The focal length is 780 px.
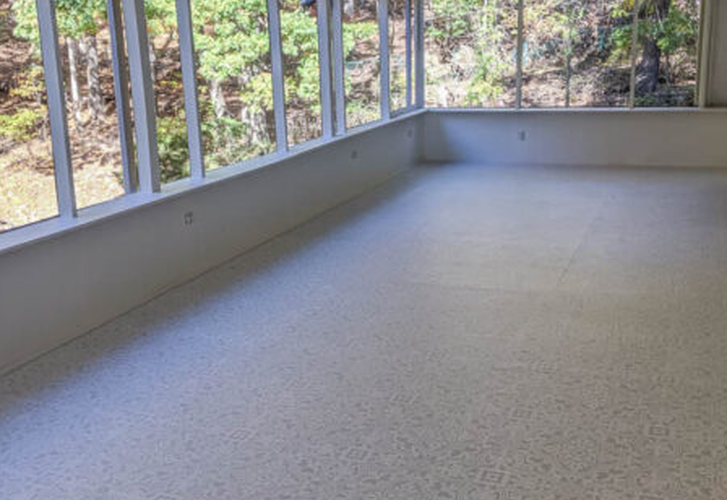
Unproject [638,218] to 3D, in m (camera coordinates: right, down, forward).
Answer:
(2.50, -0.29, 7.26)

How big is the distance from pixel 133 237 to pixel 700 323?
11.6 ft

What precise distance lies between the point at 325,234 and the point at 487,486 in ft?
13.7

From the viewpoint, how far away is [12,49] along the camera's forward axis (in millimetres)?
4280

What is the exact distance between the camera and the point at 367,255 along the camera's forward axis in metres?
6.28

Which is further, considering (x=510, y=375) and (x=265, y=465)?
(x=510, y=375)

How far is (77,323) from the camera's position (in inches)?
184

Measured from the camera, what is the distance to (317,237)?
22.6ft

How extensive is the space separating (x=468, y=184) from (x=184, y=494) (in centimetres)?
669

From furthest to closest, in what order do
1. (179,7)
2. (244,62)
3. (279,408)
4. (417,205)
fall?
1. (417,205)
2. (244,62)
3. (179,7)
4. (279,408)

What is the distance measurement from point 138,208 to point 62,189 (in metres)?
0.57

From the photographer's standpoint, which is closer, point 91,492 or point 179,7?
point 91,492

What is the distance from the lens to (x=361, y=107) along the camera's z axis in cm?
915

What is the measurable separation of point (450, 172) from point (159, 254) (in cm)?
524

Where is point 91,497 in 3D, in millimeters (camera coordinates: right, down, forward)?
(-1041, 948, 2984)

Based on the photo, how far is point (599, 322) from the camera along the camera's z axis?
185 inches

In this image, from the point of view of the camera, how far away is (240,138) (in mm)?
6764

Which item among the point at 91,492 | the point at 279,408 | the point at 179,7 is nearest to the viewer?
the point at 91,492

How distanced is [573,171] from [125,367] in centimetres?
704

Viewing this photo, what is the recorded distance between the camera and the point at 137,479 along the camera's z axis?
3107mm

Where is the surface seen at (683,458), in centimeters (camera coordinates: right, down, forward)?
(126, 82, 318)

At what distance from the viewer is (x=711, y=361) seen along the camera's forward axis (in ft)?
13.4
